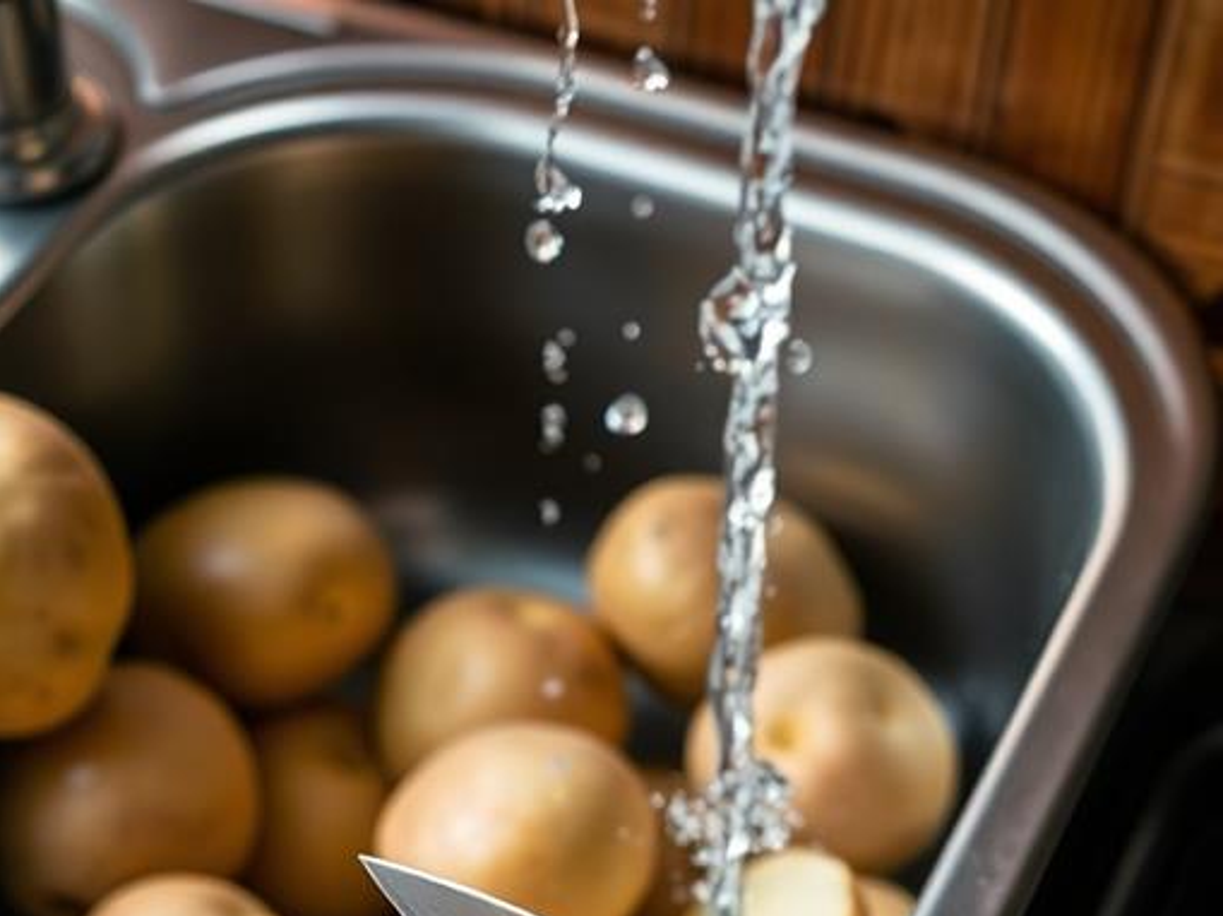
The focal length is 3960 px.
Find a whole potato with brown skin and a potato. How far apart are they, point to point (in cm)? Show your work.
Whole potato with brown skin: at (529, 823), depth ≈ 94.7 cm
Potato: at (685, 580), depth ≈ 102.4 cm
Offset across the image ≈ 7.8 cm
Depth offset = 102.4 - 94.7 = 7.7 cm
Total distance = √(offset across the image² + depth offset²) = √(7.8² + 7.7²) = 11.0 cm
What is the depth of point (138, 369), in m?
1.061
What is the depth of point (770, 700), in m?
0.997
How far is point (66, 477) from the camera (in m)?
0.934
